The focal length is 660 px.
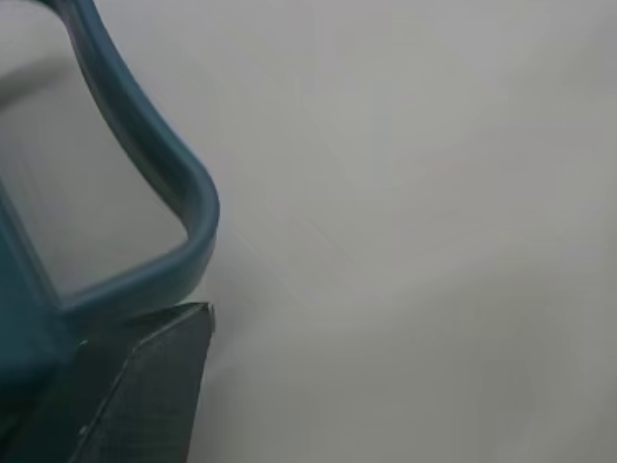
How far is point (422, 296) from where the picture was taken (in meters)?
0.13

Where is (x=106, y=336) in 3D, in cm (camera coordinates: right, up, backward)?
(-2.3, -1.2, -7.7)

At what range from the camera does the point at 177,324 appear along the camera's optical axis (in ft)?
0.28

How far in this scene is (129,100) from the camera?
104mm

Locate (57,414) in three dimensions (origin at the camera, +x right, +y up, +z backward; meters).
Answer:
(-0.024, -0.018, -0.064)

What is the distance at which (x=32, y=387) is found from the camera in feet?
0.25

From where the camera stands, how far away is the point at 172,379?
8.3 centimetres

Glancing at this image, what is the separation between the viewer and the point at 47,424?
6.3cm

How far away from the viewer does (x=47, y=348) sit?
7.7cm

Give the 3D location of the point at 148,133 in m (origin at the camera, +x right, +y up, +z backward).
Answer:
(-0.024, 0.015, -0.103)

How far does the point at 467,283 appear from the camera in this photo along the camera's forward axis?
0.13 m

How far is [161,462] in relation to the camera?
7.7 cm
